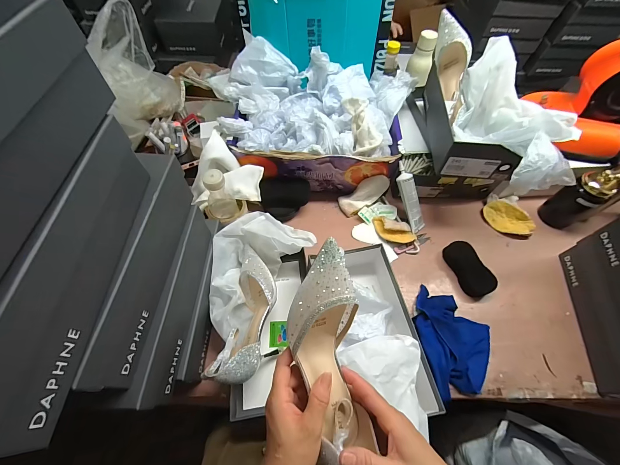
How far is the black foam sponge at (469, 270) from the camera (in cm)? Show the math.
Edge pixels: (449, 244), (487, 295)
Real size across the line of sight ≈ 14.3 cm
Size in pixels = √((487 − 449)² + (295 − 244)²) = 64 px
Focal length ≈ 270 px
Distance = focal length × real size ÷ size in pixels = 270 × 14.3 ÷ 64 = 60.3 cm
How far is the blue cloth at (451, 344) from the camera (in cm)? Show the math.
Edge pixels: (422, 284), (463, 395)
Real size across the line of sight ≈ 23.4 cm
Size in pixels = √((463 − 422)² + (395 − 284)²) = 118 px
Distance = focal length × real size ÷ size in pixels = 270 × 23.4 ÷ 118 = 53.5 cm
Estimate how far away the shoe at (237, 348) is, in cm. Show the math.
Edge pixels: (262, 260), (222, 383)
Real size across the line of sight ≈ 24.6 cm
Size in pixels = √((262 − 222)² + (383 − 260)²) = 129 px
Distance = focal length × real size ÷ size in pixels = 270 × 24.6 ÷ 129 = 51.5 cm
